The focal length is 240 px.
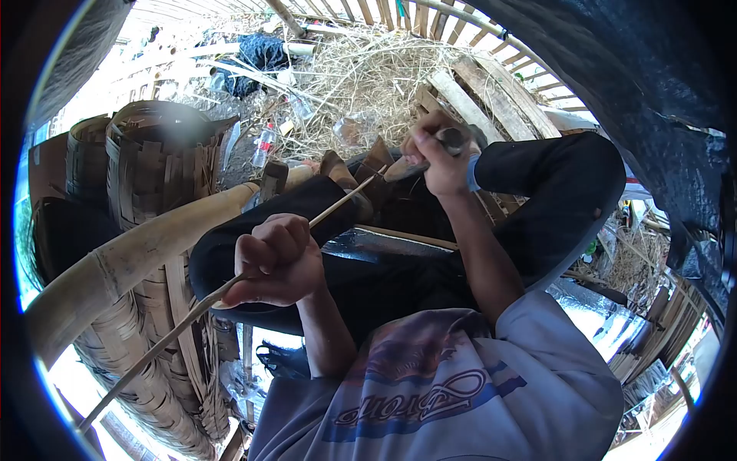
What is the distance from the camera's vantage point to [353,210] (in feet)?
1.815

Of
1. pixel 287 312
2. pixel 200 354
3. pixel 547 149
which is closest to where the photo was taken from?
pixel 287 312

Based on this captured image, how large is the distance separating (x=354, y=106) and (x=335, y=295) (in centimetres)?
84.4

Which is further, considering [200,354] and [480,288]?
[200,354]

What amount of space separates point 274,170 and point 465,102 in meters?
0.615

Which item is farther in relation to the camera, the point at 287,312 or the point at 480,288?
the point at 480,288

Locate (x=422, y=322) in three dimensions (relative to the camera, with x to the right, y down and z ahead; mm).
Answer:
(66, 138, 316)

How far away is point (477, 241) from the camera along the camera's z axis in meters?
0.292

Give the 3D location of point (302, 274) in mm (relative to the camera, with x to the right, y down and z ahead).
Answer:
(-66, 42, 197)

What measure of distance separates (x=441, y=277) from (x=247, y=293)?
0.356 m

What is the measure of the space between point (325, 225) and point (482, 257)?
31.3 centimetres

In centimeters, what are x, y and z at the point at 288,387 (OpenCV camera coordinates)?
(-12.6, 22.8, 25.9)

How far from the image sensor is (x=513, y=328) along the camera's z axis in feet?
0.871

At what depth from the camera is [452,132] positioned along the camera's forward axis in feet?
0.706

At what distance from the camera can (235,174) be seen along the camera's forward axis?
1.085 m

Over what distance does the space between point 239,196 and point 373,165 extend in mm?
361

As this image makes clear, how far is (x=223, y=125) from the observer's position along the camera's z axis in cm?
51.0

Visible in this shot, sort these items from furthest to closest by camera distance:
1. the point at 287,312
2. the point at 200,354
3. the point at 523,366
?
the point at 200,354 → the point at 287,312 → the point at 523,366

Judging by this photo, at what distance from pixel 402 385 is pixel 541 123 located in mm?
893

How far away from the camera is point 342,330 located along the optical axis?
300 mm

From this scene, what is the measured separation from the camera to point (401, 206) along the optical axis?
0.787 m

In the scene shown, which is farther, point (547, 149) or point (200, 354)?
point (200, 354)

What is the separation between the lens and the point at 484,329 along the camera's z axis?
1.086 ft
